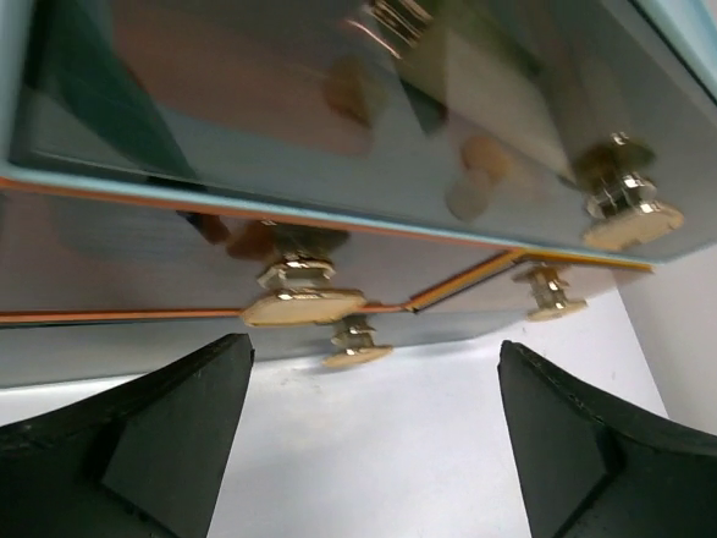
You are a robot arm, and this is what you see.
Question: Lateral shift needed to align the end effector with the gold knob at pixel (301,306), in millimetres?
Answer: left: 22

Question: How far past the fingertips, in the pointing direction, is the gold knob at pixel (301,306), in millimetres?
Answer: 11

